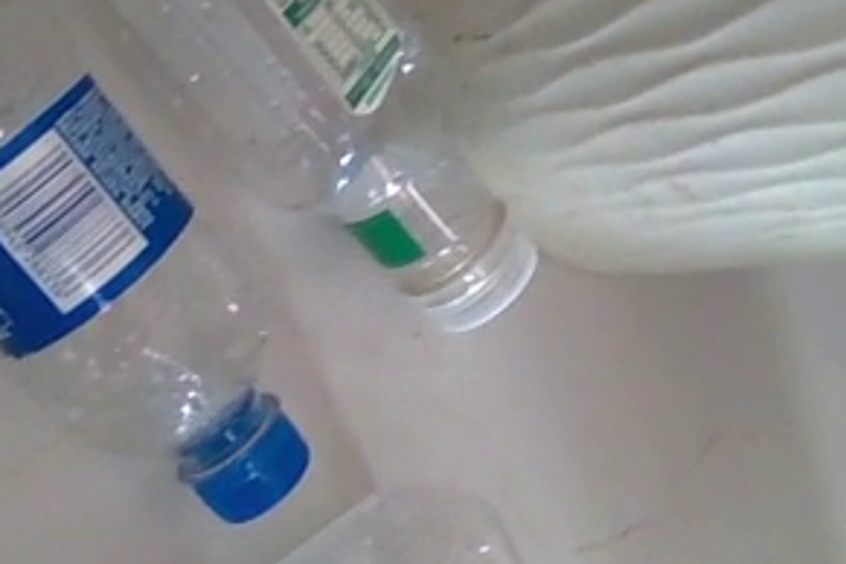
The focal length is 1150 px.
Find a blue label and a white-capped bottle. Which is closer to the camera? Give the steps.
Blue label: pixel (47, 231), depth ~ 24.5 cm
White-capped bottle: pixel (254, 4), depth ~ 28.0 cm
Comparison: 24.5 < 28.0
Answer: blue label
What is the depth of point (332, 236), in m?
0.352
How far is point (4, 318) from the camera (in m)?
0.252
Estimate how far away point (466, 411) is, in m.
0.372
